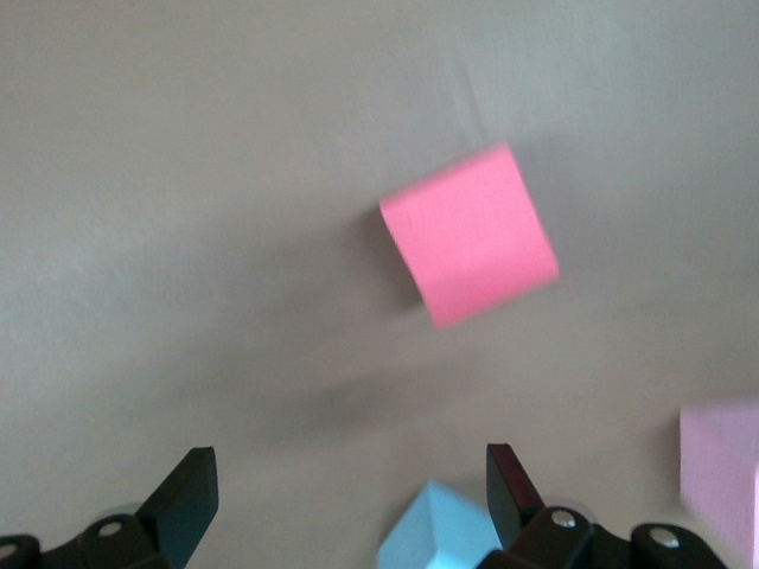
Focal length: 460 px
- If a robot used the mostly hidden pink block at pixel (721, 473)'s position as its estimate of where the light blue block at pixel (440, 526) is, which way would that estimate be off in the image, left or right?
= right
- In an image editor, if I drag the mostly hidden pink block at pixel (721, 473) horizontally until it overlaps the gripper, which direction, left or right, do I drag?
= left
